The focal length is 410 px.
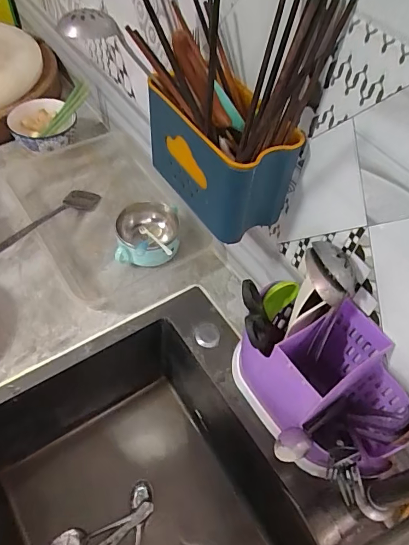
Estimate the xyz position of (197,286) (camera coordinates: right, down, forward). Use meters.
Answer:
(-0.012, 0.025, 0.706)

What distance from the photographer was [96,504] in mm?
858

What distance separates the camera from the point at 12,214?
0.777m

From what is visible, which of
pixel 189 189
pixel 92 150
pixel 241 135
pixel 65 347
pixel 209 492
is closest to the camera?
pixel 241 135

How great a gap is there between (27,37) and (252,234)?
835mm

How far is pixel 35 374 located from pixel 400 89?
0.563 metres

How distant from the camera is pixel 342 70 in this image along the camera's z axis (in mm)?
376

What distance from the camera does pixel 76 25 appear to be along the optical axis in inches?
17.10

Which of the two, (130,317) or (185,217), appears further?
(185,217)

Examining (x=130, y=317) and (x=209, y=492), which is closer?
(x=130, y=317)

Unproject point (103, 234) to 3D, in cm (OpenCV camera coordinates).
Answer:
(-18.8, -7.2, 77.3)

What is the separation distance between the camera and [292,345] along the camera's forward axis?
48.2 centimetres

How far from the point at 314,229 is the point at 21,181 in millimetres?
635

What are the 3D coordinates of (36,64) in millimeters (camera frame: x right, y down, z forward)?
(-406, -505, 1004)

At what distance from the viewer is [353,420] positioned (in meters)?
0.522

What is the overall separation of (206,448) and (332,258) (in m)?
0.532

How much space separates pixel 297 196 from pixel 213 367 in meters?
0.281

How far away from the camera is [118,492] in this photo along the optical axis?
863 mm

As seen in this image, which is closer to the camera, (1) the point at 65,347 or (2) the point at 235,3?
(2) the point at 235,3

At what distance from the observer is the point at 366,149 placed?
38.8 cm

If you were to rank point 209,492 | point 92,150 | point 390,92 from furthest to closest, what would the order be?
1. point 92,150
2. point 209,492
3. point 390,92

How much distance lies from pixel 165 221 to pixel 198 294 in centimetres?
14.4

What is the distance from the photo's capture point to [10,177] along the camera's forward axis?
33.95 inches
